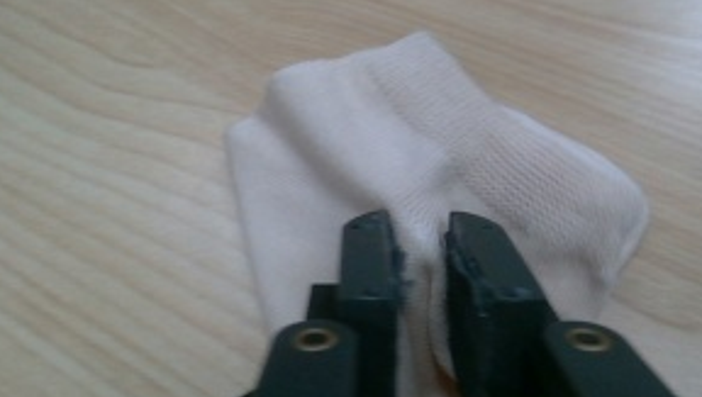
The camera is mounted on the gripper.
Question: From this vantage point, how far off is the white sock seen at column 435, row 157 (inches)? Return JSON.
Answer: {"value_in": 3.9}

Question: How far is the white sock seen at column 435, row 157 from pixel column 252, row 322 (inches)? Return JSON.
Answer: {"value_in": 2.2}

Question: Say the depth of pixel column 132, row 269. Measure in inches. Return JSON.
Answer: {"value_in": 5.1}

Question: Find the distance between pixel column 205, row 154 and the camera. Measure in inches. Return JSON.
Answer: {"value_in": 5.7}

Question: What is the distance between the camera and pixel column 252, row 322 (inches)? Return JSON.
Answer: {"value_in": 4.7}

